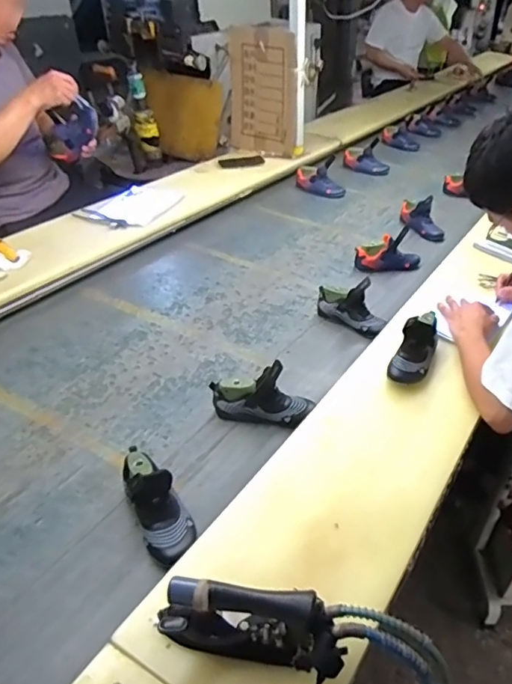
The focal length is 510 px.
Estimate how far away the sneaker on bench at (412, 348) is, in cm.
101.2
